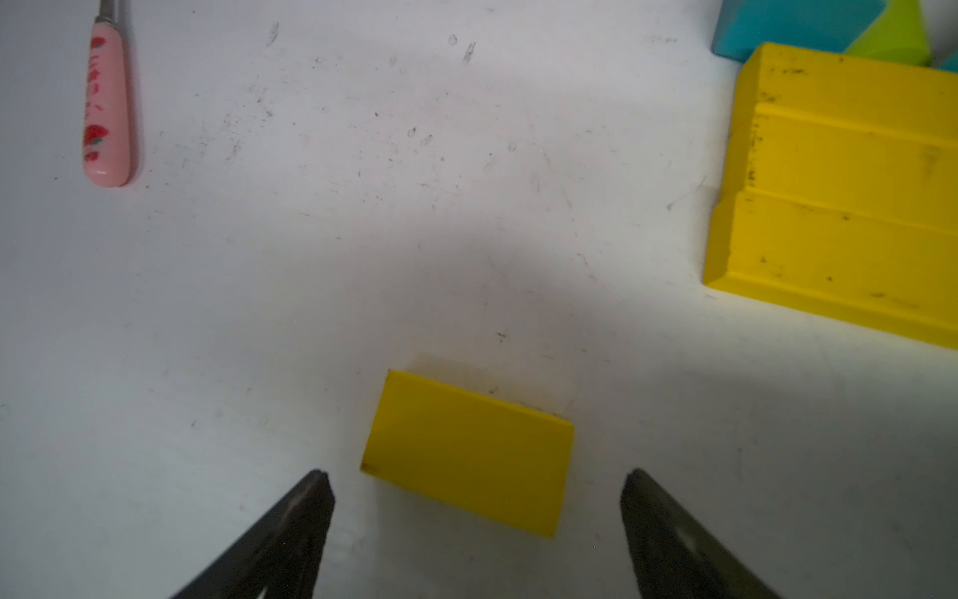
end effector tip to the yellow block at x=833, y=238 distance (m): 0.132
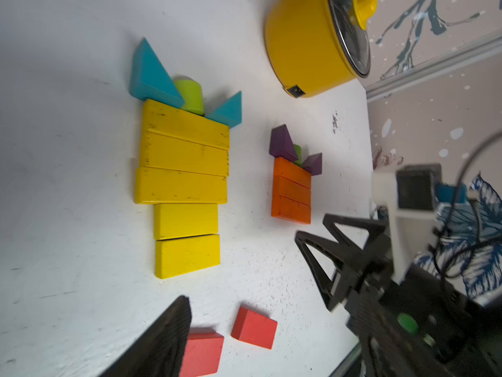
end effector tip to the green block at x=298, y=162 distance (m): 0.285
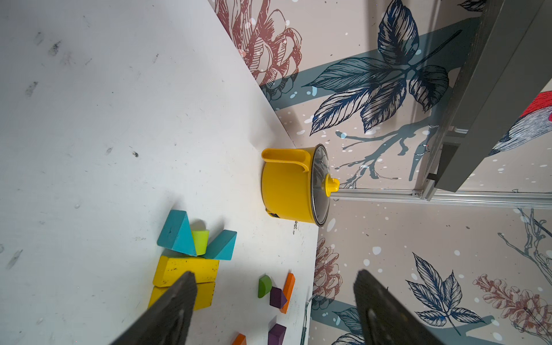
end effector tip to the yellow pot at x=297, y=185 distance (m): 0.294
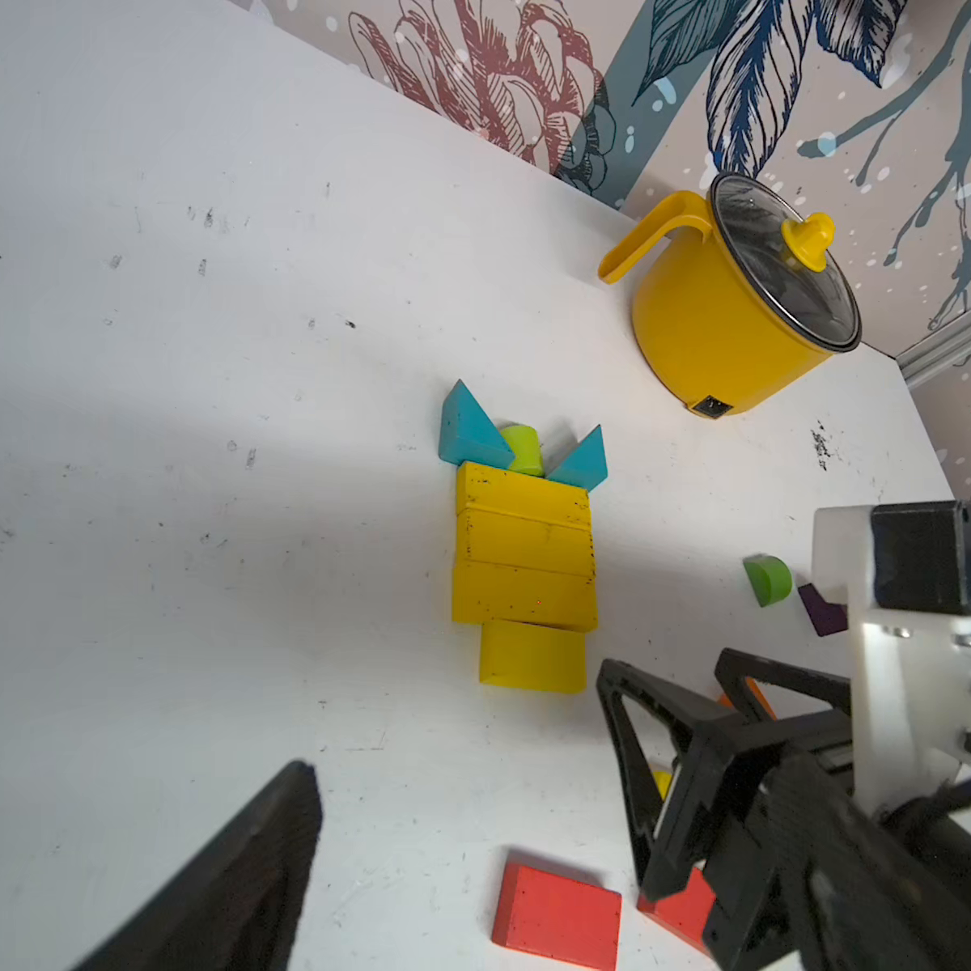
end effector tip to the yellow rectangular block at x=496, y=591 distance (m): 0.214
